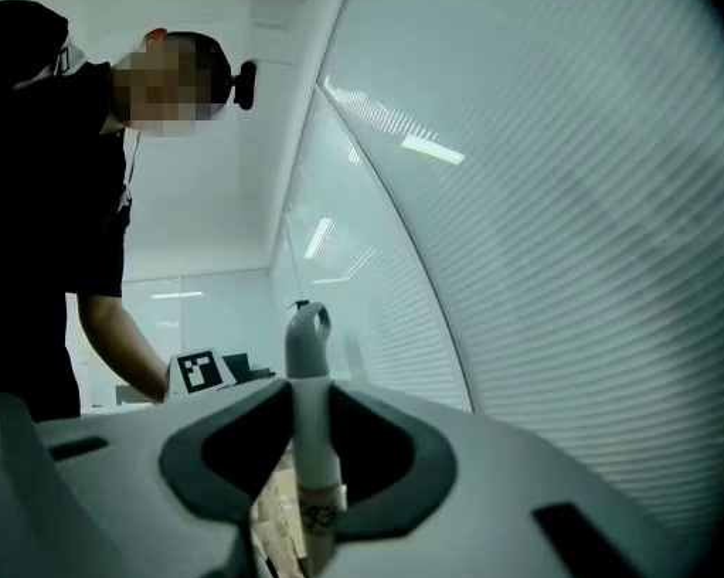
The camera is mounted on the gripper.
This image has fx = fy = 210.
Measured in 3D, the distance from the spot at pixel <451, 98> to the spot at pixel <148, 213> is 320.1 cm.
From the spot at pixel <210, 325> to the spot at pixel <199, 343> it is 24.5 cm.
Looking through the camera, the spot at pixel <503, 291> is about 41.7 cm away.
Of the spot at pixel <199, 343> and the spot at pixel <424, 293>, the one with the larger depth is the spot at pixel <199, 343>.
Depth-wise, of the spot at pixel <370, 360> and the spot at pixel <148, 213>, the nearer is the spot at pixel <370, 360>.
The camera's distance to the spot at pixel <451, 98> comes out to 40.0 cm.
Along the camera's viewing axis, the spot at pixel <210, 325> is 202.9 cm out.
